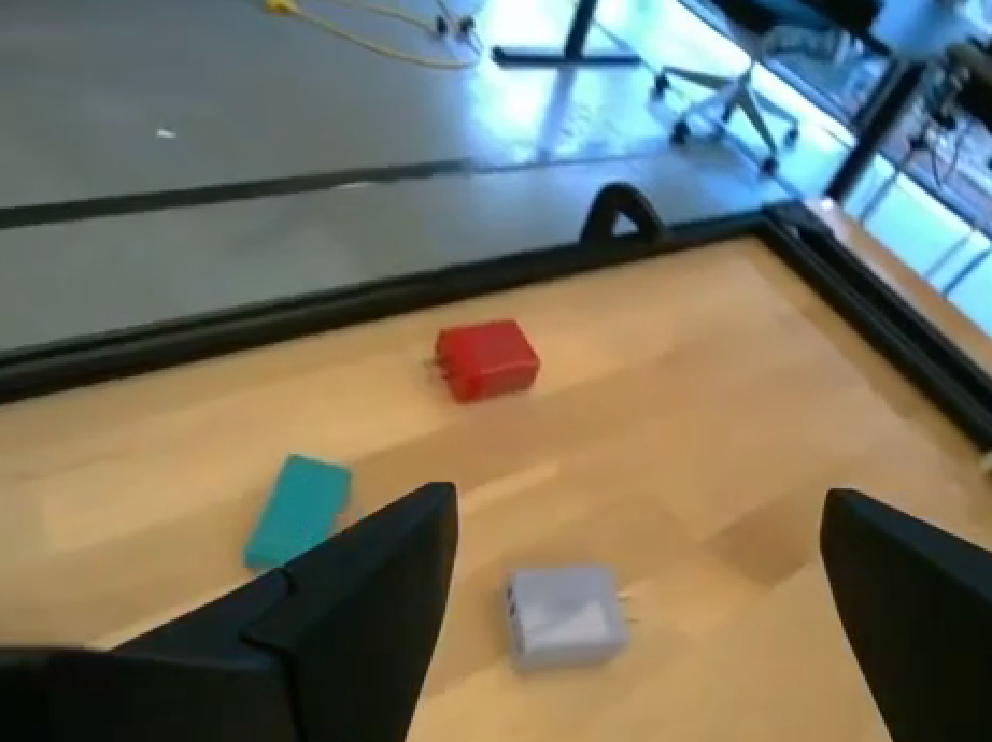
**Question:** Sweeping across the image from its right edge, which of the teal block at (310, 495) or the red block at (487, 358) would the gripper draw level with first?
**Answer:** the red block

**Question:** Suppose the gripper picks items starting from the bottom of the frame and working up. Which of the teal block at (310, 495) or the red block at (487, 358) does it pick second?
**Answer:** the red block

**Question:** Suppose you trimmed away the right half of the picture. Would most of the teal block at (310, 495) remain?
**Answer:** yes

